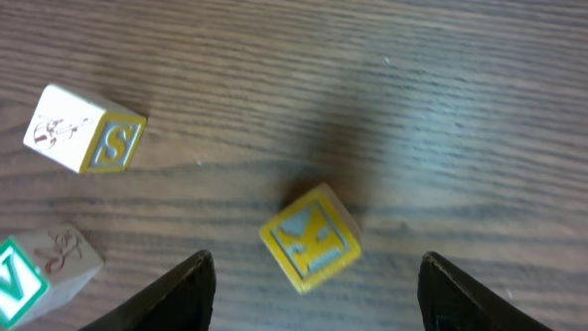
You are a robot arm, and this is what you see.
Q: If this photo were flipped top-to-bottom, on which side would the red drawing at x=65, y=250 appear, left or right?
A: Left.
Q: Which side of the red drawing at x=65, y=250 do I put my fingers on to slide it closer to the gripper, left or right, in the camera view?
A: Left.
Q: Suppose the block at x=84, y=131 gets nudged to the left in the picture; would it end up more centred?
A: No.
